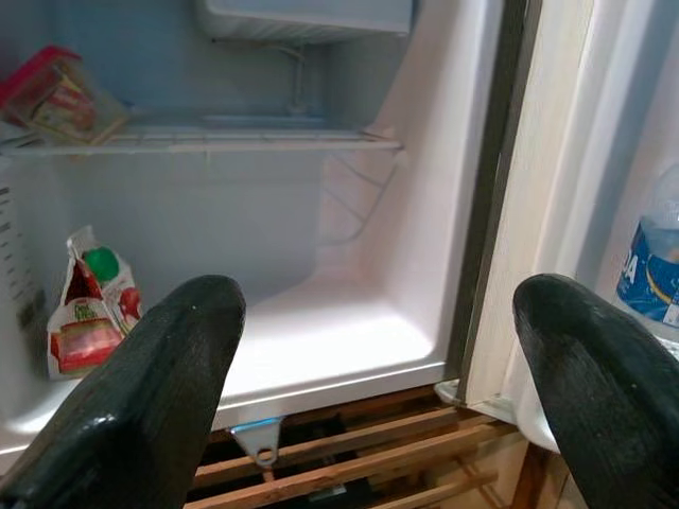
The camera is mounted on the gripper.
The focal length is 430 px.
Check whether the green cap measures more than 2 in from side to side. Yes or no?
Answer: No
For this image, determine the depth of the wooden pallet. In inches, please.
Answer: 14 in
